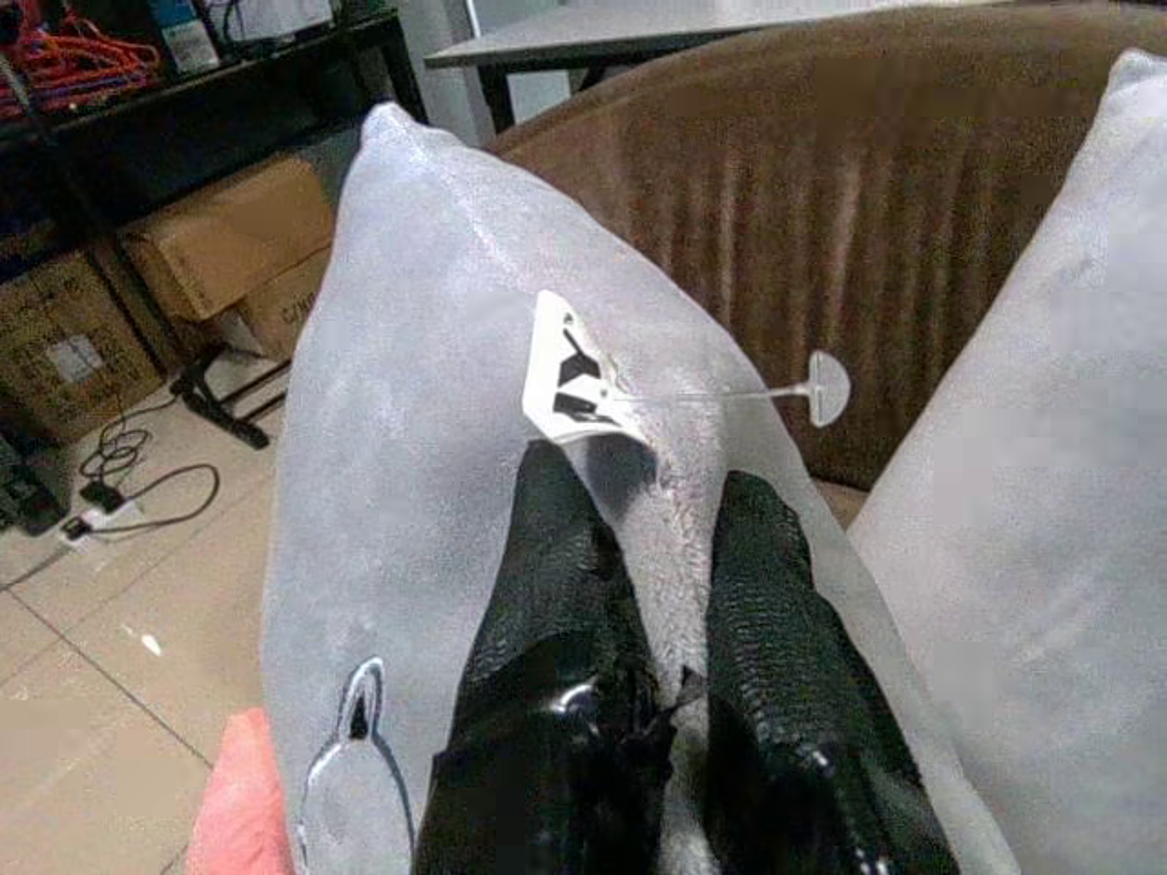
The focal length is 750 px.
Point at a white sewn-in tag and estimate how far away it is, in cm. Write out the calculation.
Location: (569, 391)
Edge pixels: (522, 398), (609, 361)
Size in pixels = sqrt((609 - 522)^2 + (398 - 361)^2) = 95 px
Real size ≈ 1.0 cm
Distance = focal length * real size / size in pixels = 750 * 1.0 / 95 = 7.9 cm
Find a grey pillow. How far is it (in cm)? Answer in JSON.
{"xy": [407, 436], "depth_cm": 13.7}
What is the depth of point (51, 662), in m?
1.268
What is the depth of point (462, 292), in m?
0.140
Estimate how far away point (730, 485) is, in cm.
7.4
